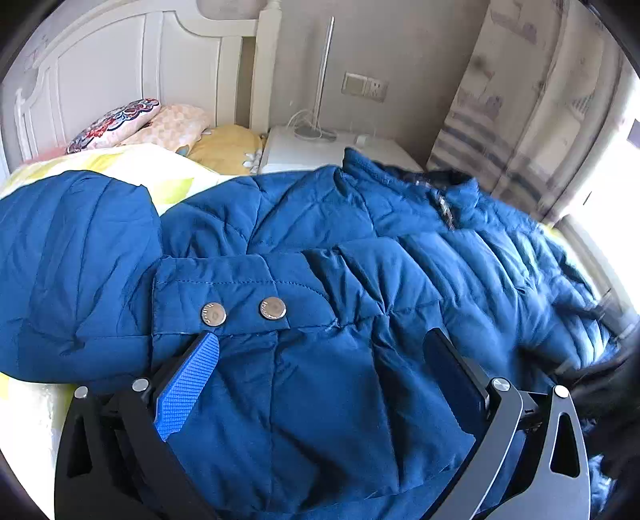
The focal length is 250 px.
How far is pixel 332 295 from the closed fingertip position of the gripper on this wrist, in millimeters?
20

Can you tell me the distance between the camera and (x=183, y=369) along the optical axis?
0.075m

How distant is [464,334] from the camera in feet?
0.422

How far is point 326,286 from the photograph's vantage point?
0.140m

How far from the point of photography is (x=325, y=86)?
73.1 centimetres

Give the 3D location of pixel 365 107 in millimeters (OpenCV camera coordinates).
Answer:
(169, -607, 805)

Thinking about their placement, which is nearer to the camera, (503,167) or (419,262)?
(419,262)

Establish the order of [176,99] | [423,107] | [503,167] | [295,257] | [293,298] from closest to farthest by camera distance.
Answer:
[293,298] → [295,257] → [503,167] → [176,99] → [423,107]

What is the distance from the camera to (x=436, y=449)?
0.082 meters

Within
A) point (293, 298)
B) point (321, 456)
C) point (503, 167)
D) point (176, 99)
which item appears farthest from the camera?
point (176, 99)

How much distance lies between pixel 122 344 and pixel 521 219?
1.492 ft

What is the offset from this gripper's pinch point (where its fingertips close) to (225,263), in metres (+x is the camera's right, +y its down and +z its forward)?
(-0.057, -0.036, 0.010)

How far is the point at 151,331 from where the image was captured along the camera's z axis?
0.343 ft

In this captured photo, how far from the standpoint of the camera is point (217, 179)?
0.247m

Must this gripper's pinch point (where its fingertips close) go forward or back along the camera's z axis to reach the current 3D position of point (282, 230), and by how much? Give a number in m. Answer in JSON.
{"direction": "forward", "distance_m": 0.053}

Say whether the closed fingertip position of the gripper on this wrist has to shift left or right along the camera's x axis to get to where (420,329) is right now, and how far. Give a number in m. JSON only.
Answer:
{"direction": "right", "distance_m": 0.056}

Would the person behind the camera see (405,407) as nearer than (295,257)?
Yes

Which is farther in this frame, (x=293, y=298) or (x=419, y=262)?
(x=419, y=262)

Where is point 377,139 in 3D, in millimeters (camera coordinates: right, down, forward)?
(216, -487, 861)

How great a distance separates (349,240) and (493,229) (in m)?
0.174

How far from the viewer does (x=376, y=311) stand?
0.133 metres

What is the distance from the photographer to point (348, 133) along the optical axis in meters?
0.849

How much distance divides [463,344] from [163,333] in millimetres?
165

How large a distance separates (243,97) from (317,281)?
2.853ft

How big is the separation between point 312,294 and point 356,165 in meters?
0.187

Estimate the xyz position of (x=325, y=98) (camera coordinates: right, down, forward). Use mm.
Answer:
(14, -614, 766)

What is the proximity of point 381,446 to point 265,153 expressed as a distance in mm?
721
